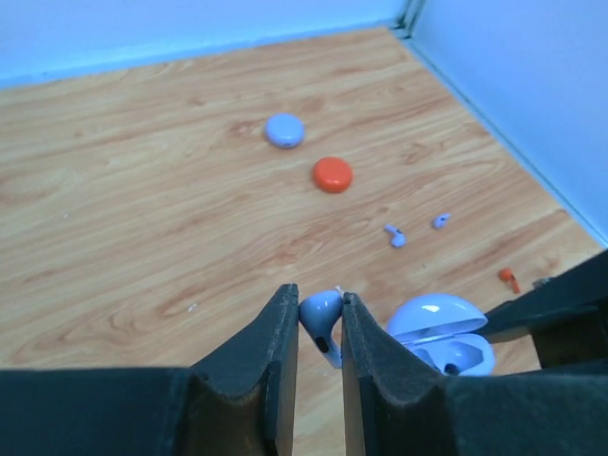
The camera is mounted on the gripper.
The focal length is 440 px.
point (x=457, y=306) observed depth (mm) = 183
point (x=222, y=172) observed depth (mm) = 520
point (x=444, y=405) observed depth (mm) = 32
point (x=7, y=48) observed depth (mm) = 529
